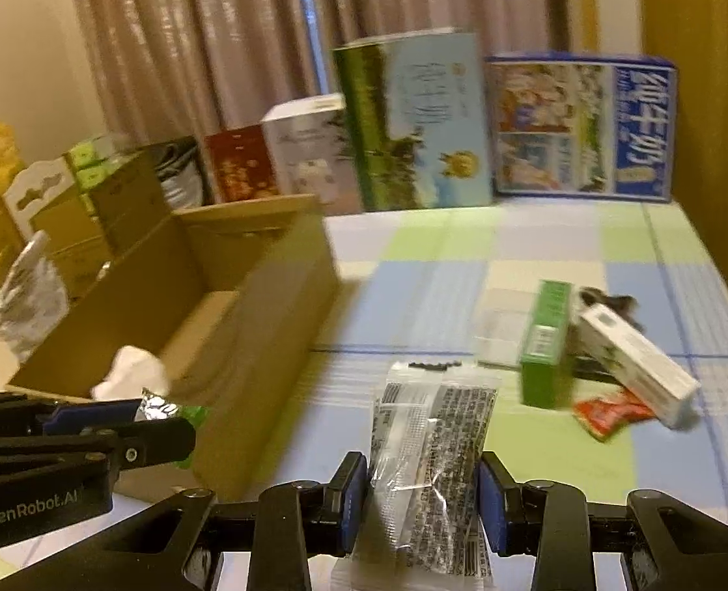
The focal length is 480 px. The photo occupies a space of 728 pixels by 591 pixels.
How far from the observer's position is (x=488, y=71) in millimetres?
647

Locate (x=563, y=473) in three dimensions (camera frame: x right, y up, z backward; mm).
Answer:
(152, -135, -333)

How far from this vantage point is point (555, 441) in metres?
0.36

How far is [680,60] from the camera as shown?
60.2 centimetres

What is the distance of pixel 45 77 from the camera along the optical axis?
1.57 m

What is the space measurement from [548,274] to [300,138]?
42.7cm

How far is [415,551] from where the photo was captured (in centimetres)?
11.4

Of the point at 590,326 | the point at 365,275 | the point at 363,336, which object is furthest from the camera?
the point at 365,275

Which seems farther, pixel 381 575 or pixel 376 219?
pixel 376 219

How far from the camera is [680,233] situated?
57.8cm

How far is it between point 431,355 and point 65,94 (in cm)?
206.3

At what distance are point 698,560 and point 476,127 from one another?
684 millimetres

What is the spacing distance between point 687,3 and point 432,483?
0.83 m

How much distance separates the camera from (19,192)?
1292mm

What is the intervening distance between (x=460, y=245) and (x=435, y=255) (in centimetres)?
3.9

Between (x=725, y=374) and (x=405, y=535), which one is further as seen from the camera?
(x=725, y=374)

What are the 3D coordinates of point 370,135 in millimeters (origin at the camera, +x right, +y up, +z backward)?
(5, 240, -707)

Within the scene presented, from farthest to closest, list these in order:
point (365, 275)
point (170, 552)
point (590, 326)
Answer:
point (365, 275), point (590, 326), point (170, 552)

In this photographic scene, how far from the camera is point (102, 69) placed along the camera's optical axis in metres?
1.72

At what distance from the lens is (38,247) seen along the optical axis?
3.597ft

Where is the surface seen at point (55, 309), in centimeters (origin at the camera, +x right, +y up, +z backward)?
(-86.1, -1.5, -116.0)

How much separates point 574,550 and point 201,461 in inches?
12.25

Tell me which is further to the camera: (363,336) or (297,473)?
(363,336)
